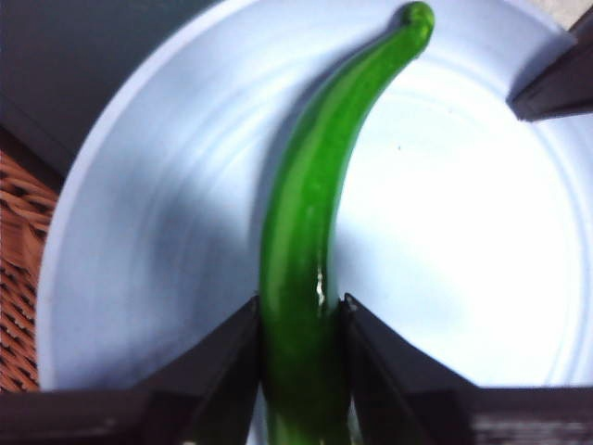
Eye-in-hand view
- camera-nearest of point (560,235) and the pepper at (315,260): the pepper at (315,260)
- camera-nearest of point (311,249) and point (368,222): point (311,249)
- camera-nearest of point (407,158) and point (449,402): point (449,402)
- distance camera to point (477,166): 17.1 cm
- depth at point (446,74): 15.9 cm
